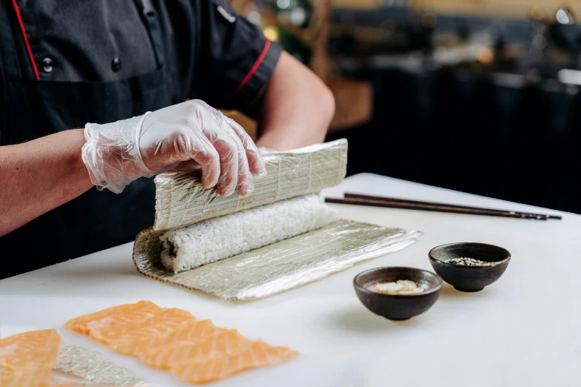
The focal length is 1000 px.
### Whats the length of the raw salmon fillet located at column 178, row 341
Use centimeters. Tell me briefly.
It's 17.6 centimeters long.

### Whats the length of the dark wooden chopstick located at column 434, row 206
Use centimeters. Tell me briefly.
It's 25.5 centimeters long.

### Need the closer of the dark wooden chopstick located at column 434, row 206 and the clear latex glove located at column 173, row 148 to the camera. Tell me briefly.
It's the clear latex glove.

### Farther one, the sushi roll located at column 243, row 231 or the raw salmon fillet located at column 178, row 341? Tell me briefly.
The sushi roll is the more distant one.

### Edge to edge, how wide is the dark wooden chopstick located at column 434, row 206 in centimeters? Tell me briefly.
Close to 0.7 centimeters.

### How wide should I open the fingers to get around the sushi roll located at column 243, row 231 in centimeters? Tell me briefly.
My estimate is 3.8 centimeters.

